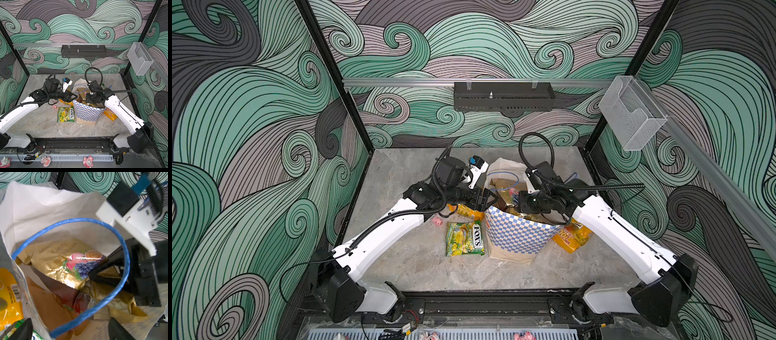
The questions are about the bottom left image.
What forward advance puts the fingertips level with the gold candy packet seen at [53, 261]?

90 mm

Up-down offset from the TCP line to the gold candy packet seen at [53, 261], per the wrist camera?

16 mm up

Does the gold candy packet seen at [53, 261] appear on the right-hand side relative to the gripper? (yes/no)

No

